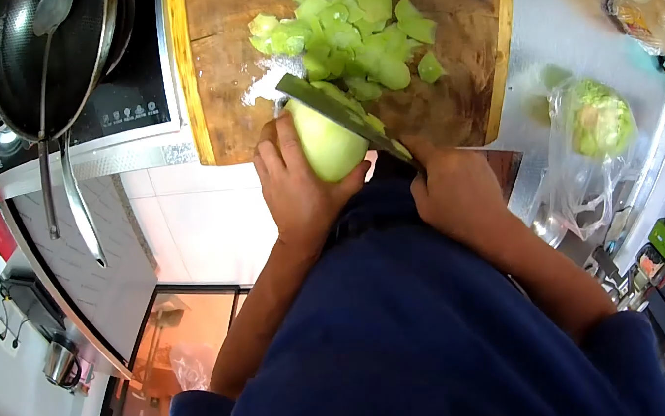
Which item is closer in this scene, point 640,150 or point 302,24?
point 302,24

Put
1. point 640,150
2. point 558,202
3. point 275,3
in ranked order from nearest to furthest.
point 275,3, point 558,202, point 640,150

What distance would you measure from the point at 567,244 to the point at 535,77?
650 millimetres

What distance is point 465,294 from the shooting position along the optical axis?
21.5cm

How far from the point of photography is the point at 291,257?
0.349 meters

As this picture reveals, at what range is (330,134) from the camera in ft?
1.084

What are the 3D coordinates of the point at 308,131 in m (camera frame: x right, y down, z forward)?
(-0.027, -0.085, 0.328)

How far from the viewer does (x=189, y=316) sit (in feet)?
6.418

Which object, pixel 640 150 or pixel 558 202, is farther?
pixel 640 150

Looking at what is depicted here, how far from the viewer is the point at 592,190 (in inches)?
13.54

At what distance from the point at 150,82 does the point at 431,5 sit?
1.432 ft

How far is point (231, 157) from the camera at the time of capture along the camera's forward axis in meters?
0.450

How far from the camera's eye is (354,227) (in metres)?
0.365

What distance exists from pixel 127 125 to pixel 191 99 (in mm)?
159

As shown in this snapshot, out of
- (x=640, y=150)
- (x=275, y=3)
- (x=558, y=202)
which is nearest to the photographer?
(x=275, y=3)

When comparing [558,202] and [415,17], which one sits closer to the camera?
[415,17]

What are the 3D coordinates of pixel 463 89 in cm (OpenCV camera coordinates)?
(19.4, -18.0, 40.0)

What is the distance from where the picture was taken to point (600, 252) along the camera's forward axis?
2.182 ft

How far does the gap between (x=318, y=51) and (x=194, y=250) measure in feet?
5.673

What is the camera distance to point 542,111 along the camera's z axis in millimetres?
472

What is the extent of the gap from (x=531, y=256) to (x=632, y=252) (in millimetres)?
837

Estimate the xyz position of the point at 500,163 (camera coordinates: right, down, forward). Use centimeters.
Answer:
(41.7, -11.6, 66.4)

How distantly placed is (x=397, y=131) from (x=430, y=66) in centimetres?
11.1
